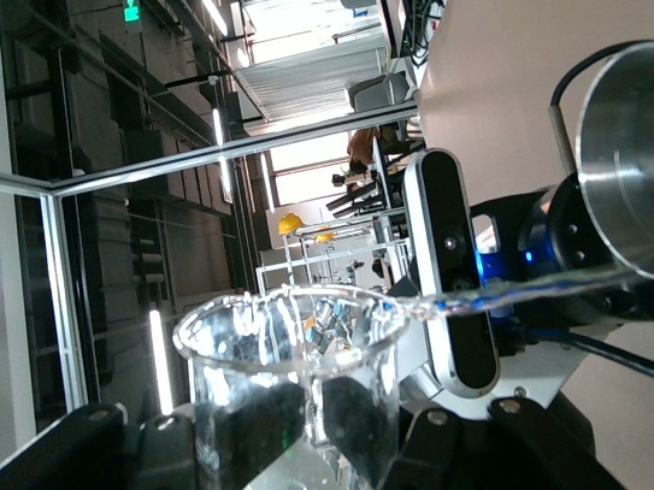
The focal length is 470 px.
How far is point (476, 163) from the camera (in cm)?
87.6
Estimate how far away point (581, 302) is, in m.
0.177
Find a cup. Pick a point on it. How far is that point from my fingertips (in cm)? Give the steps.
Where the fingertips would meet: pixel (316, 372), depth ≈ 16.4 cm
Cup: pixel (294, 376), depth ≈ 9.5 cm
Ahead = object depth - fingertip depth = 9.5 - 16.4 = -6.9 cm
Right of the fingertips ≈ 0.0 cm
Down from the fingertips ≈ -2.4 cm
Total distance = √(ahead² + right² + down²) = √((-6.9)² + 0.0² + (-2.4)²) = 7.3 cm
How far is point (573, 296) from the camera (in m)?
0.178
